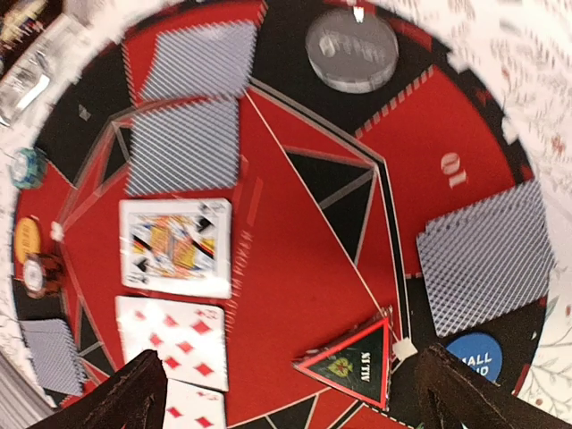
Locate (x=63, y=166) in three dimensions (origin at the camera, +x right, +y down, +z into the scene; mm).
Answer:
(-203, -42, 222)

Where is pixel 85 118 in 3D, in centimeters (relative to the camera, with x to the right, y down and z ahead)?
(-18.0, -8.4, 22.1)

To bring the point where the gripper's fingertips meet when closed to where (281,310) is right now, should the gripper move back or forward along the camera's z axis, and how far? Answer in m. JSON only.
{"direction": "forward", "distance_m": 0.084}

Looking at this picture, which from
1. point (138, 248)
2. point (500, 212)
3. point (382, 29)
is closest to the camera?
point (500, 212)

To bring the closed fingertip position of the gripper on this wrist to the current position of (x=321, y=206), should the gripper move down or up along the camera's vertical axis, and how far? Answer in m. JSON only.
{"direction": "up", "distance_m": 0.056}

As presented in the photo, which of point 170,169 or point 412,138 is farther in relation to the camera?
point 170,169

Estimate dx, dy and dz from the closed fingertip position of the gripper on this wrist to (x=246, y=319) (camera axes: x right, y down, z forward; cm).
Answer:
(-2.7, 1.4, 8.8)

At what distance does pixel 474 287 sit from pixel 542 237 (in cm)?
6.1

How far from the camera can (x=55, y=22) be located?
209 mm

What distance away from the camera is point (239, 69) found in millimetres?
195

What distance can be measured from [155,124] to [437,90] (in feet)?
0.648

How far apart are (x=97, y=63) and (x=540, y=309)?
410mm

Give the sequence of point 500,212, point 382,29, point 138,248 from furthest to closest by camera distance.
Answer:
point 138,248 → point 382,29 → point 500,212

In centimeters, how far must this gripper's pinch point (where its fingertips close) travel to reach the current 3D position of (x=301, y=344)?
8.5

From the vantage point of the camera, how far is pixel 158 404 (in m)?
0.083

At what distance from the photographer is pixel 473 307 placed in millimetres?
152

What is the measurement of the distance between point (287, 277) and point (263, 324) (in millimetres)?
34

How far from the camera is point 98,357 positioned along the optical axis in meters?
0.201

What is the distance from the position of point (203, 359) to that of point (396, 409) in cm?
13.1

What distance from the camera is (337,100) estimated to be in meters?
0.181

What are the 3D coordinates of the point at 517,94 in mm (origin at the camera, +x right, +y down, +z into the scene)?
(162, -83, 161)

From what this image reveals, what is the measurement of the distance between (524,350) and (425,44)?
21.8cm

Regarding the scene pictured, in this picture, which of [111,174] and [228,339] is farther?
[111,174]

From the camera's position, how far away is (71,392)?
19.9cm

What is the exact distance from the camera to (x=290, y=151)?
18.4cm

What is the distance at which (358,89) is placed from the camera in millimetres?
179
